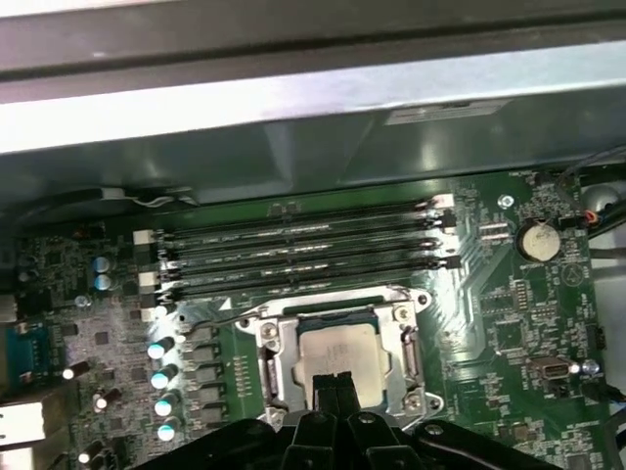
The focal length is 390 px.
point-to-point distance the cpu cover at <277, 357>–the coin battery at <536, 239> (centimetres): 14.8
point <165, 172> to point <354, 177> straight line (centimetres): 8.8
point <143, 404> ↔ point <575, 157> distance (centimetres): 25.9
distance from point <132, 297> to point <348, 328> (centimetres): 11.3
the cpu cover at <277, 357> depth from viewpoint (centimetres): 19.6
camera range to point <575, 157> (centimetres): 20.0
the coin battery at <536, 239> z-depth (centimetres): 20.3
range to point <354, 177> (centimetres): 18.7
